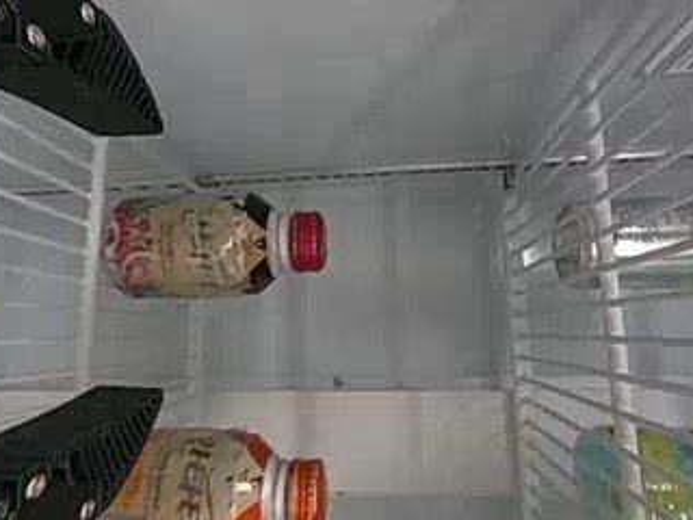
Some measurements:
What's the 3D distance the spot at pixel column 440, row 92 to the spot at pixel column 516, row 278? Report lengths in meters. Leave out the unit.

0.181

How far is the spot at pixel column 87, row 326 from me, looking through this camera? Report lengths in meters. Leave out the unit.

0.258

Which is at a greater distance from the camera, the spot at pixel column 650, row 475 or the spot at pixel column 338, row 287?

spot at pixel column 338, row 287

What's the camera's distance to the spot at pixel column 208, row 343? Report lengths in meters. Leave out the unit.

0.436

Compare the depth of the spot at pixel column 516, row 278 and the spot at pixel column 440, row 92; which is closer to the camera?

spot at pixel column 440, row 92

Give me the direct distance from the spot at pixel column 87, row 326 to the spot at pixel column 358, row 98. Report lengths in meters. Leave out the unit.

0.208

